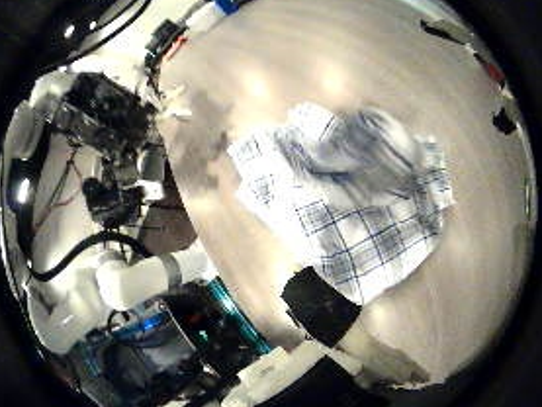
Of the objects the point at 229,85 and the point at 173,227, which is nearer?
the point at 229,85

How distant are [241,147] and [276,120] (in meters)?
0.104

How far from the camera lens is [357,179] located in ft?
0.539

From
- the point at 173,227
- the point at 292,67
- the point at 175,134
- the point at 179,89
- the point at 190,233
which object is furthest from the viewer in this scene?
the point at 173,227

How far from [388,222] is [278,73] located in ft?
1.124

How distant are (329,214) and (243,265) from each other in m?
0.211

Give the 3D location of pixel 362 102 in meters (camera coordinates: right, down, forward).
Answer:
(0.154, -0.166, 0.190)

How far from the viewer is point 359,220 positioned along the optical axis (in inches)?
5.75

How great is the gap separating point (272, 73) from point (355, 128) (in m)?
0.228

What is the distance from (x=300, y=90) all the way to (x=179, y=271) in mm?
498

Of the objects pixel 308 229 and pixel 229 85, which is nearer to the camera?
pixel 308 229

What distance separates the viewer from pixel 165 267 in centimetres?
29.6

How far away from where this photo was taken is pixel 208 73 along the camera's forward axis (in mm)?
351

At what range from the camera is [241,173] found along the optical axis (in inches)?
8.27

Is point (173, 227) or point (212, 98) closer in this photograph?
point (212, 98)

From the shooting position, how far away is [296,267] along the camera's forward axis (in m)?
0.242

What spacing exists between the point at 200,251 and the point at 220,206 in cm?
20.6

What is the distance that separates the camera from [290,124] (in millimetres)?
207

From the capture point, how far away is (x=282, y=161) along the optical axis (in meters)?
0.183

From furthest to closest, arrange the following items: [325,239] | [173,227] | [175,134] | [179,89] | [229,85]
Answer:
[173,227] → [175,134] → [229,85] → [179,89] → [325,239]

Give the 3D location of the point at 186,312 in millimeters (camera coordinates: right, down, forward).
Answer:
(-298, 394, 406)

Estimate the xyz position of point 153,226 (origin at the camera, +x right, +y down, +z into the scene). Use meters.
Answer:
(-1.888, 0.371, 1.954)

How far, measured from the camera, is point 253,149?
20.2cm
